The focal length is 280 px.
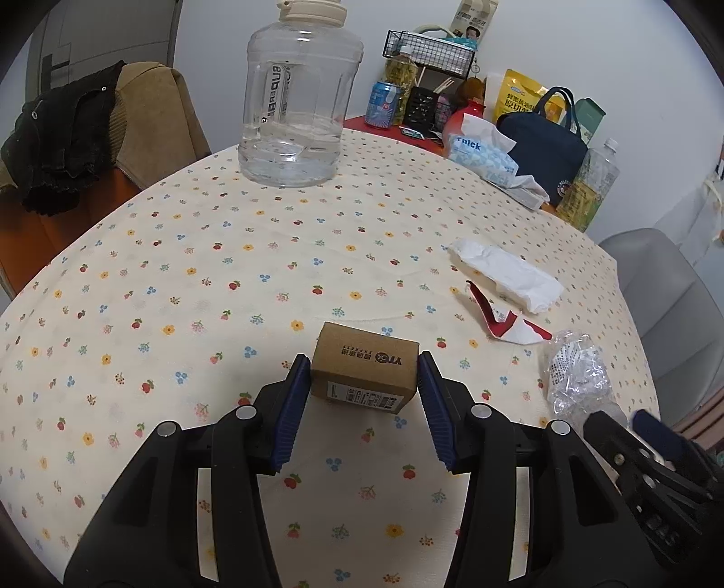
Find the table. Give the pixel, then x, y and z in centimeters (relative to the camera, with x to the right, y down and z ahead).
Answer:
[136, 272], at (-16.5, -1.3, 15.4)

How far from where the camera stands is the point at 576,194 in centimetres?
43.6

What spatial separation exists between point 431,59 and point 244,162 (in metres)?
0.676

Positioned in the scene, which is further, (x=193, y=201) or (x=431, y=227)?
(x=431, y=227)

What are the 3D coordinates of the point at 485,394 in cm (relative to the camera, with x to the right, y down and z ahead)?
(7.9, 6.7, 15.5)

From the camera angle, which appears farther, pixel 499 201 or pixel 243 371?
pixel 499 201

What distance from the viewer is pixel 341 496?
0.101m

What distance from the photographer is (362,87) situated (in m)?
0.782

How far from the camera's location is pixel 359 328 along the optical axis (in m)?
0.171

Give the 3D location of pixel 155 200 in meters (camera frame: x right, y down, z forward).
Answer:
(-0.205, -0.089, 0.210)

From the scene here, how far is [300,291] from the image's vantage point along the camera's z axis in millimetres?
181

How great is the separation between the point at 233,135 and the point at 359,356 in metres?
1.325

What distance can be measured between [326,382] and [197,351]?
0.256 feet

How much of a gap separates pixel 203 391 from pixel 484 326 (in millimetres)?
192

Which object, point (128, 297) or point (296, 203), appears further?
point (296, 203)

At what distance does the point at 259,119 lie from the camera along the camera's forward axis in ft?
0.744

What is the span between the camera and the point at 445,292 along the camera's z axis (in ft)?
0.697

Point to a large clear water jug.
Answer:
[299,97]

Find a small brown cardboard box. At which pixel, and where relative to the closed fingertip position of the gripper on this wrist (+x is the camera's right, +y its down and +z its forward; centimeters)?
(367,369), offset (0.3, -0.2, -1.9)

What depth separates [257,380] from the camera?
0.132 metres
